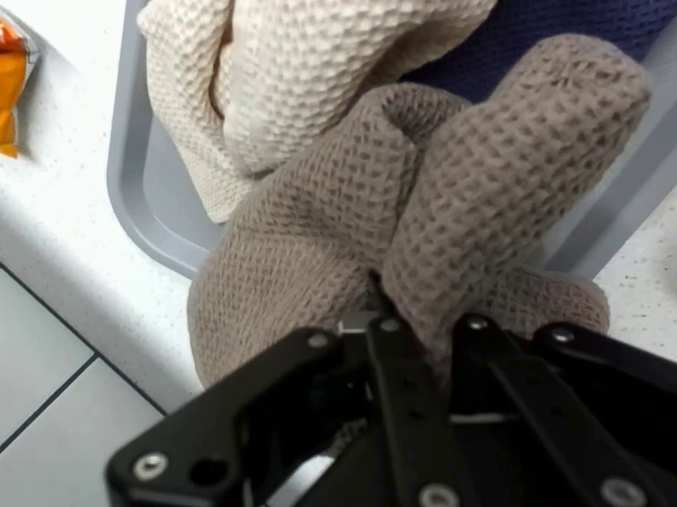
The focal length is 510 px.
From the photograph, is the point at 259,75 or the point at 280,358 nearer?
the point at 280,358

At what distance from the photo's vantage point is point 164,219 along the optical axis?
378mm

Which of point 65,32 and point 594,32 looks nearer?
point 594,32

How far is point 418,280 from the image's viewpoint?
0.129 meters

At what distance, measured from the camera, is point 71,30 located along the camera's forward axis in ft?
1.071

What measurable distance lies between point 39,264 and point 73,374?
0.105 m

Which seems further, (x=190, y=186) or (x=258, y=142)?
(x=190, y=186)

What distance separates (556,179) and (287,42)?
0.101 meters

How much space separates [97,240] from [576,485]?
0.413 meters

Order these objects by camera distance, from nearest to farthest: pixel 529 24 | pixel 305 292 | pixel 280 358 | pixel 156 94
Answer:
pixel 280 358
pixel 305 292
pixel 529 24
pixel 156 94

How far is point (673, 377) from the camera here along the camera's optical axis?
105 mm

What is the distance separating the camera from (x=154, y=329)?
44.5 cm

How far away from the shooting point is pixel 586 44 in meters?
0.118

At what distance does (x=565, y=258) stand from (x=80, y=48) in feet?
1.091

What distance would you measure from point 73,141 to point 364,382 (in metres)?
0.341

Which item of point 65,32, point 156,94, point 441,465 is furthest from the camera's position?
point 65,32

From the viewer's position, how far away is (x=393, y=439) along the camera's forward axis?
0.081 m

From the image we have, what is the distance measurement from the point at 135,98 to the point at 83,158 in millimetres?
86

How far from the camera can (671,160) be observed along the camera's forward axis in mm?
255

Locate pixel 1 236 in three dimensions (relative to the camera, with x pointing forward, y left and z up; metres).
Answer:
(0.443, 0.301, 0.015)

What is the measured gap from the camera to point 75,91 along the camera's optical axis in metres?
0.348

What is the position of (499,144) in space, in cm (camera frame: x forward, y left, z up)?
(11.7, -3.6, 2.5)

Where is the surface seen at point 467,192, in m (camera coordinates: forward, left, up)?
(0.120, -0.029, 0.014)
